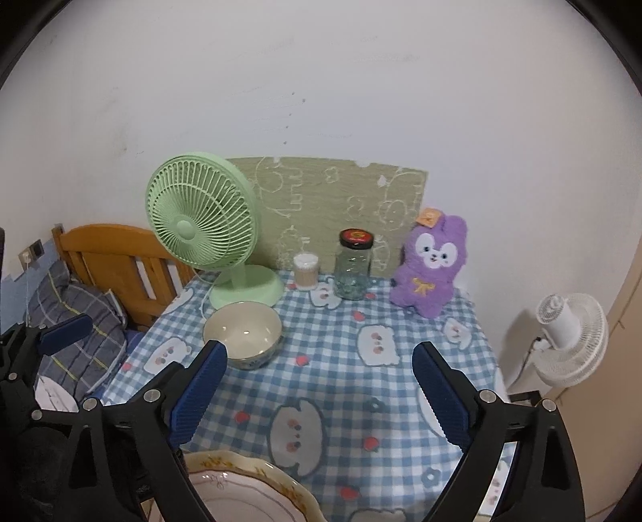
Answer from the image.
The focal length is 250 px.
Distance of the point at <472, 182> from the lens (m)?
0.442 meters
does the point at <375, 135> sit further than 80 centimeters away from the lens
Nope
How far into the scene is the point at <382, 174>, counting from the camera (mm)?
472 millimeters
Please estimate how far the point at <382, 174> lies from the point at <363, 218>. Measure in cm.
10.6 centimeters
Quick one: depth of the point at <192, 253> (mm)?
367 millimeters
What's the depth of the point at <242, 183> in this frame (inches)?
12.4 inches
